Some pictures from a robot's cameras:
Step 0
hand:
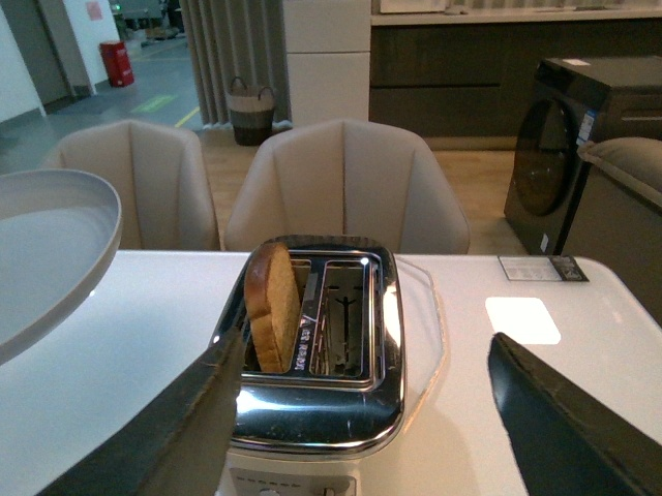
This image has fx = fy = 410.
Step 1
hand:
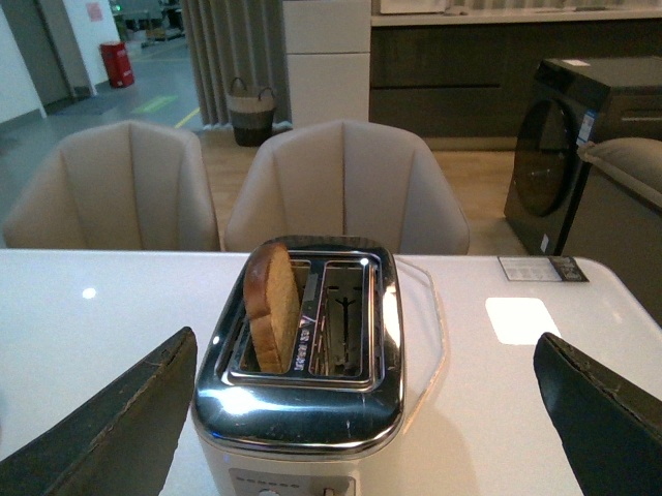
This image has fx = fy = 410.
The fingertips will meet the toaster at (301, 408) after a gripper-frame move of 1 inch left, 6 inches down and 4 inches forward.
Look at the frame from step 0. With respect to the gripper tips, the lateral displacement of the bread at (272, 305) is 2 inches left.
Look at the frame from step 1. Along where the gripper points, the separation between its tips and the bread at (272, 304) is 7 inches.
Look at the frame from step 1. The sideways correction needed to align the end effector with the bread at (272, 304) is 2 inches left.
